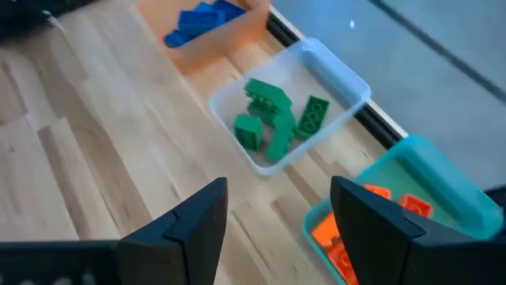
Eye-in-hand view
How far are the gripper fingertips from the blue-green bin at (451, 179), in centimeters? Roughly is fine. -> approximately 30 cm
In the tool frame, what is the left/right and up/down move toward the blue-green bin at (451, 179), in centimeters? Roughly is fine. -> 22 cm right, then 9 cm down
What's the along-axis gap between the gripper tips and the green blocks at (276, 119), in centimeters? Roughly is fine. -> approximately 24 cm
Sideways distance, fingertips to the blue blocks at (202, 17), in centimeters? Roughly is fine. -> 10 cm left
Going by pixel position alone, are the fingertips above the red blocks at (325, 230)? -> yes
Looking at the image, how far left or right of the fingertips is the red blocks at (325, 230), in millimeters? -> 68 mm right
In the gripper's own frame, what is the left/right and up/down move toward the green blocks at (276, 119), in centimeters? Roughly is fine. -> 1 cm right, then 4 cm down
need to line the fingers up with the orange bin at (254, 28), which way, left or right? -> left
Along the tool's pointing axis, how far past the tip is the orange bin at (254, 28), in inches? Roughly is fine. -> approximately 15 in
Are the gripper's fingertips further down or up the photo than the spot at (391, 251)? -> up
